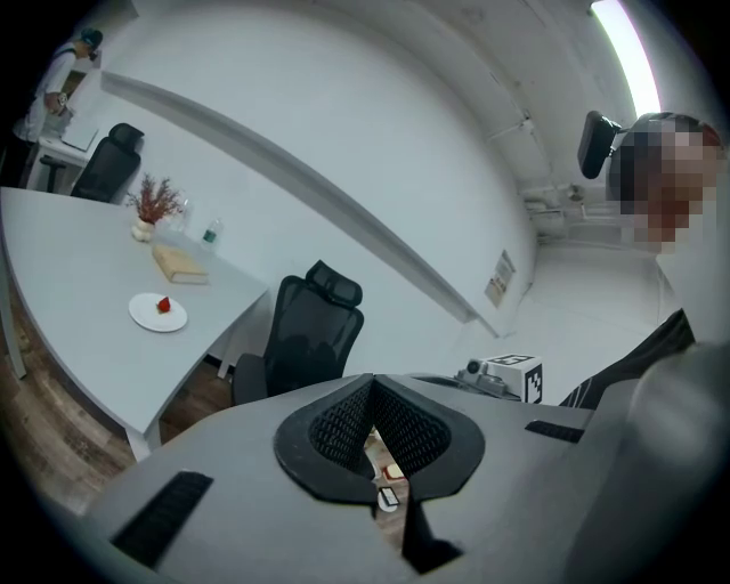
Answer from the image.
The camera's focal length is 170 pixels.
What distance separates the surface at (502, 176) from the camera (metres)? Number only. Answer: 1.34
I need to know: is the surface at (510, 299) nearer the camera than the surface at (249, 334) is? Answer: No.
Estimate the camera's range to the surface at (405, 143). Report lengths in metres. Number only. Answer: 0.95
Estimate the camera's range to the surface at (520, 260). Report lengths in metres. Number only. Answer: 1.74
What's the range from the camera to the surface at (367, 295) (metres)? Number only. Answer: 1.25
Say the depth of the surface at (449, 153). Report lengths in metres. Number only. Answer: 1.08
